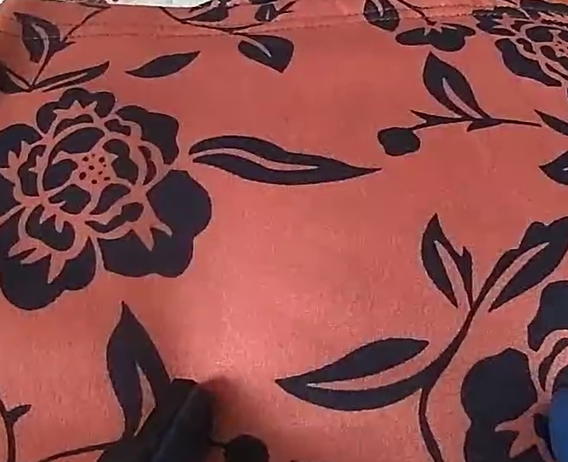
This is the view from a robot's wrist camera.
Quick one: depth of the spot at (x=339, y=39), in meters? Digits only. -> 0.173
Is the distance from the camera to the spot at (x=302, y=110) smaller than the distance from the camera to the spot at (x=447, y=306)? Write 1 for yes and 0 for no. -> 0
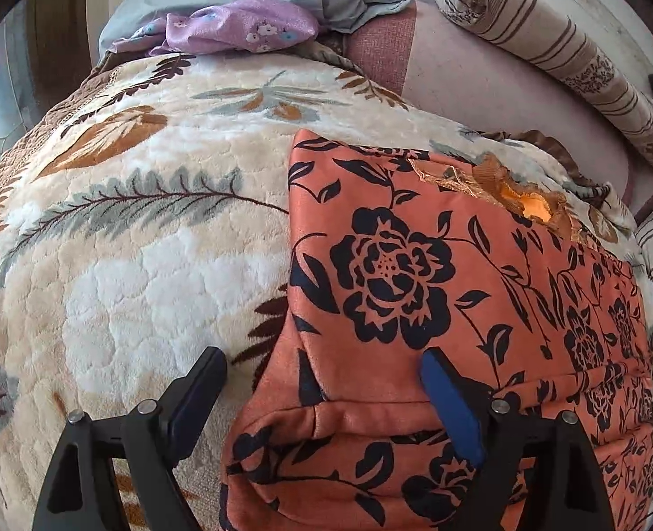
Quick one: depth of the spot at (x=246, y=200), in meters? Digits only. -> 0.164
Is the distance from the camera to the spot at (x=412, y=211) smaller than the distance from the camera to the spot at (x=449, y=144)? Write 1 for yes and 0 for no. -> 1
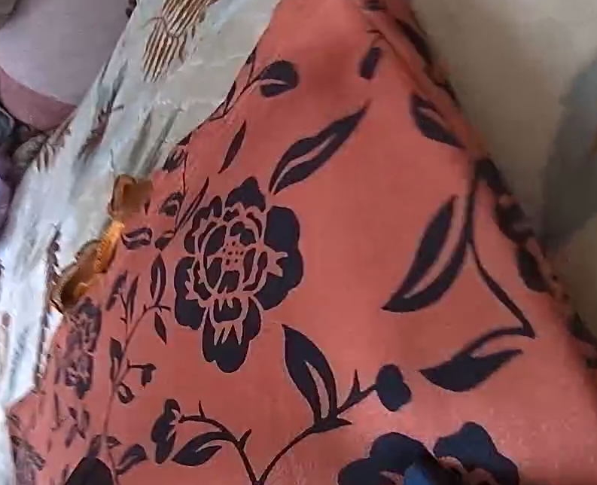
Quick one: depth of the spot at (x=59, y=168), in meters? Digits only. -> 0.579
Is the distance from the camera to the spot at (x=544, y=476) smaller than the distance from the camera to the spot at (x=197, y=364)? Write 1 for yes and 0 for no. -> 1
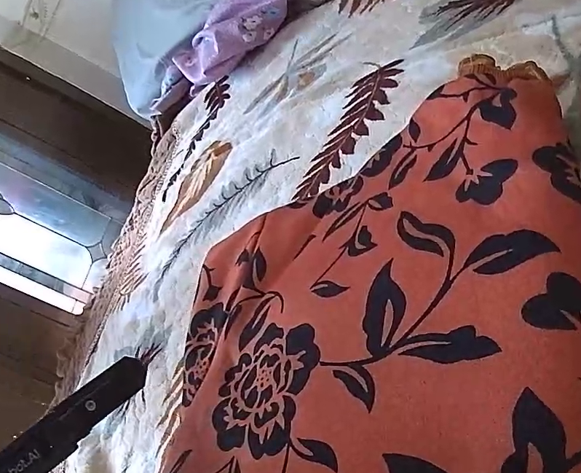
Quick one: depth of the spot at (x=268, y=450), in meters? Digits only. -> 0.178
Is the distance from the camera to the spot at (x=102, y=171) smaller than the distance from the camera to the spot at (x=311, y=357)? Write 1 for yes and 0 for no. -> 0
